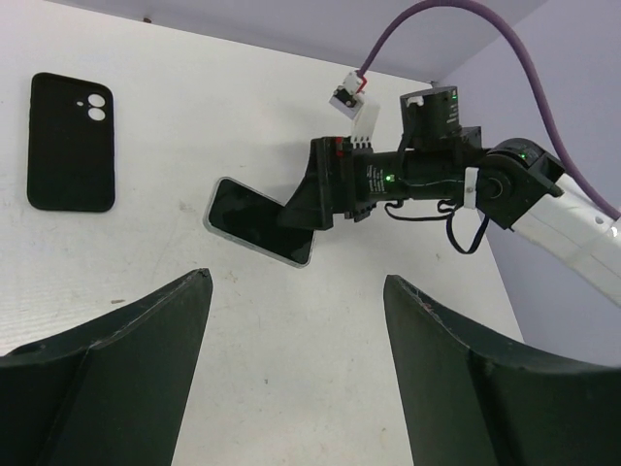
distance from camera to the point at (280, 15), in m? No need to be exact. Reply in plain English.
It's roughly 0.58 m from the lens.
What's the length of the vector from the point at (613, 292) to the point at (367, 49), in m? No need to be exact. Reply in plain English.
It comes to 0.58 m.
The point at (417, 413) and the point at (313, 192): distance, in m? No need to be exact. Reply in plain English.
It comes to 0.35 m.
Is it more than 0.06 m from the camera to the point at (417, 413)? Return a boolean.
true
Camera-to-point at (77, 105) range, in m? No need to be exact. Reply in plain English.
About 0.41 m.
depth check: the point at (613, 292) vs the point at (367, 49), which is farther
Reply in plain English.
The point at (367, 49) is farther.
